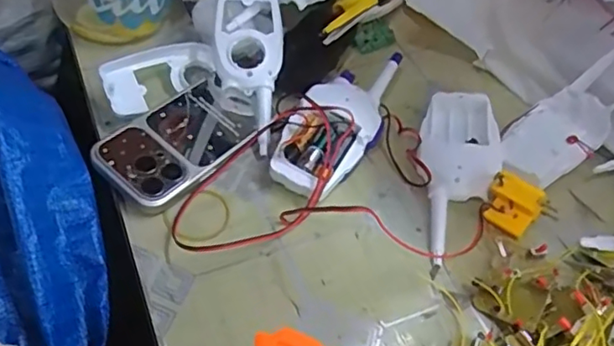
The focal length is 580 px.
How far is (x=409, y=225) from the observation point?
17.22 inches

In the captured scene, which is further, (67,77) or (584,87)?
(67,77)

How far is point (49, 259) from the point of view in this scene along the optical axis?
39.0 cm

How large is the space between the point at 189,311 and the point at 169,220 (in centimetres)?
7.6

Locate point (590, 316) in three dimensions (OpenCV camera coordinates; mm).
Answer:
(173, 87, 353)

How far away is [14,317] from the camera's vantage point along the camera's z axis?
393 mm

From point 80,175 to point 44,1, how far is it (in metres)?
0.31

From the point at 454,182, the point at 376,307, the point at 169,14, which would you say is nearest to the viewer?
the point at 376,307

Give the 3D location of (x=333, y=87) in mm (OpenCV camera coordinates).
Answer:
(22, -70, 474)

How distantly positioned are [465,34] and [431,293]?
0.813 ft

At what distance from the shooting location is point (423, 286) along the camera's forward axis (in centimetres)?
39.8

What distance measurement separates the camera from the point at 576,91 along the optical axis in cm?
49.3

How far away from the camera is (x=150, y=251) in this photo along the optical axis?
0.41m

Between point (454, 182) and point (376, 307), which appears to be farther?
point (454, 182)

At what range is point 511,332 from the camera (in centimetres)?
36.8

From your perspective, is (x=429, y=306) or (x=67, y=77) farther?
(x=67, y=77)

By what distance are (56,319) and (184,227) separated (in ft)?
0.34

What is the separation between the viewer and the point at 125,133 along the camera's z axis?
44.3cm

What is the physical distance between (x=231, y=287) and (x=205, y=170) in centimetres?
9.9

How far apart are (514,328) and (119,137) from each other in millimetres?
311

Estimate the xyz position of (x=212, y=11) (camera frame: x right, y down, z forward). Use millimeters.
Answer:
(-83, -142, 508)

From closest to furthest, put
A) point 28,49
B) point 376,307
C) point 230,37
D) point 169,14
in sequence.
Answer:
1. point 376,307
2. point 230,37
3. point 169,14
4. point 28,49

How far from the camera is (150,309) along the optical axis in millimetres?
377
